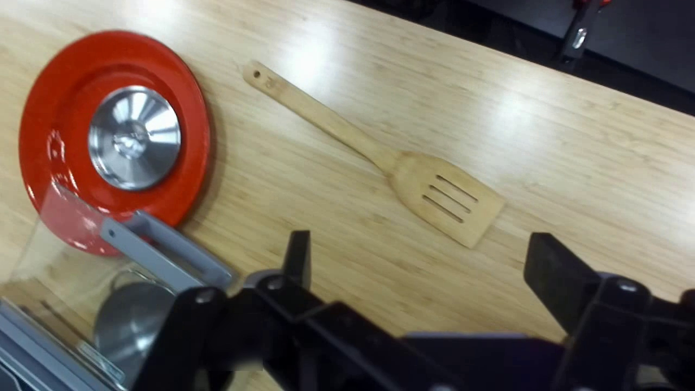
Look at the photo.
Question: From the camera's point of view, is the light wooden spatula seen at (405, 171) more than 30 cm away?
A. Yes
B. No
Answer: A.

Question: For the spot at pixel (83, 101) and the spot at pixel (677, 143), whose distance to the camera is larger?
A. the spot at pixel (677, 143)
B. the spot at pixel (83, 101)
Answer: B.

Question: how about the spot at pixel (491, 40), is it farther than 69 cm from the camera
A. Yes
B. No
Answer: B.

